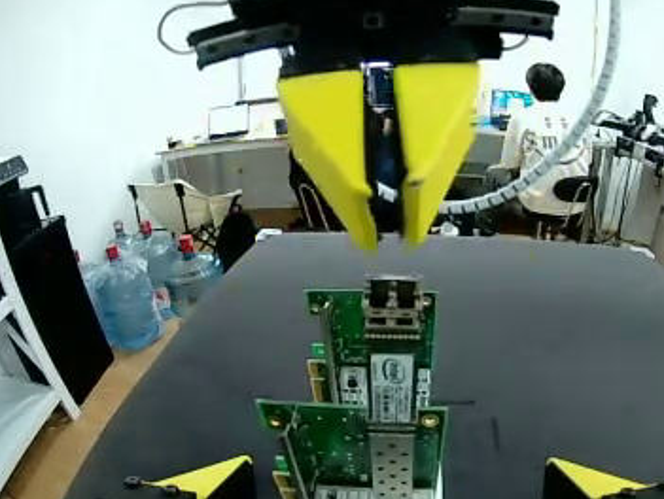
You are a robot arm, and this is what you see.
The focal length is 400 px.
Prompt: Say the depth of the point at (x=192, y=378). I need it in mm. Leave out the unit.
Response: 367

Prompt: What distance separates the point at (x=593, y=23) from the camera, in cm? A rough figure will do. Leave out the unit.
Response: 216

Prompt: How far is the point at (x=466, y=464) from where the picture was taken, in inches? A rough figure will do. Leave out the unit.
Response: 10

